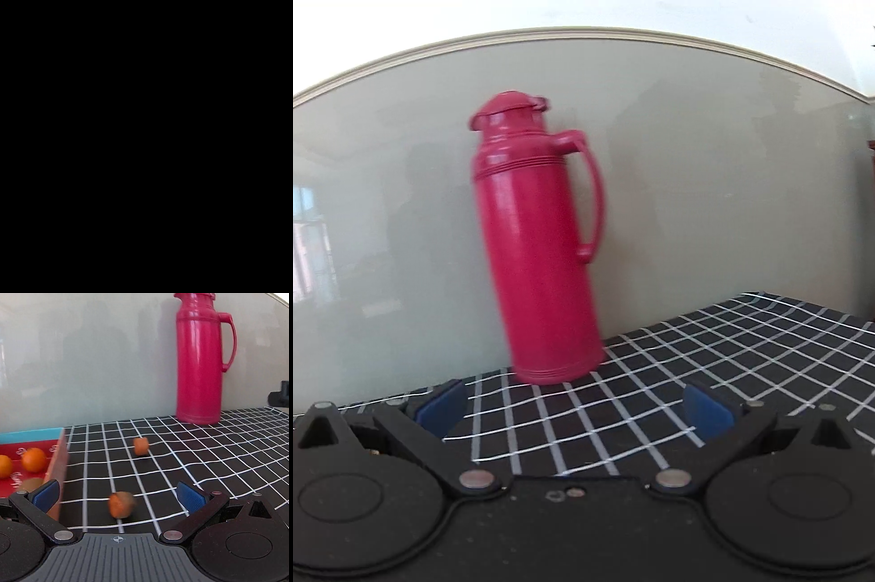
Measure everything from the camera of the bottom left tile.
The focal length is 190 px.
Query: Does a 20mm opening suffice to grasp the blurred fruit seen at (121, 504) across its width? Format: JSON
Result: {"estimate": false}
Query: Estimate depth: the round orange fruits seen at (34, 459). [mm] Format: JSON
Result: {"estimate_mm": 275}
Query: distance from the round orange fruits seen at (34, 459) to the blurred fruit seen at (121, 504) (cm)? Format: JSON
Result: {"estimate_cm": 16.5}
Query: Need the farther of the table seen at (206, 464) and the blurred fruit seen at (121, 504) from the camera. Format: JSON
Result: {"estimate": "table"}
